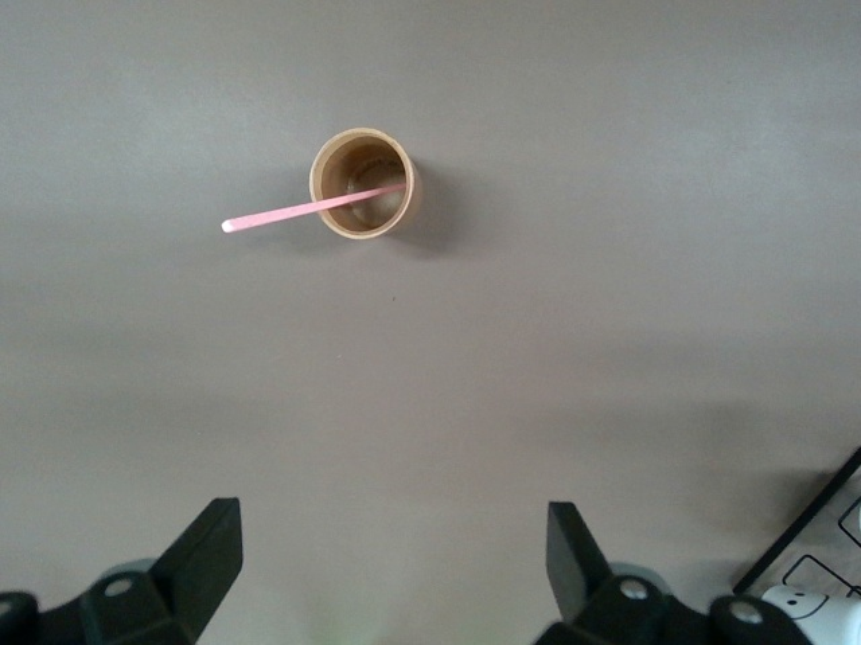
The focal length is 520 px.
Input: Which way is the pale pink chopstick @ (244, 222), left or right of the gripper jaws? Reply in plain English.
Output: The pale pink chopstick @ (244, 222) lies to the gripper's left.
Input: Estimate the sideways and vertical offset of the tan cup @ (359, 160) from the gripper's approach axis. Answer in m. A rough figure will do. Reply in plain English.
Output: In the tool frame, pointing the fingers straight at the tan cup @ (359, 160) calls for a shift of 0.05 m left and 0.17 m up.
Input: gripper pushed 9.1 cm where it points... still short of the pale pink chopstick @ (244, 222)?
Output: yes
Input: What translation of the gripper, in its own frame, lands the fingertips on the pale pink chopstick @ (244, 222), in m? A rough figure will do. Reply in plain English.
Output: In the end effector's own frame, reaching the pale pink chopstick @ (244, 222) takes a move of 0.11 m left, 0.11 m up and 0.19 m forward.
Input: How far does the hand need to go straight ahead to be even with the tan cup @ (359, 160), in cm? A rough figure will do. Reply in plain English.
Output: Only counting the approach direction, the tan cup @ (359, 160) is forward of the fingertip plane by 33 cm.
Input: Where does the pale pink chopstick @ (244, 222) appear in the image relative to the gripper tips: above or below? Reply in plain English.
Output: In the image, the pale pink chopstick @ (244, 222) is above the gripper tips.
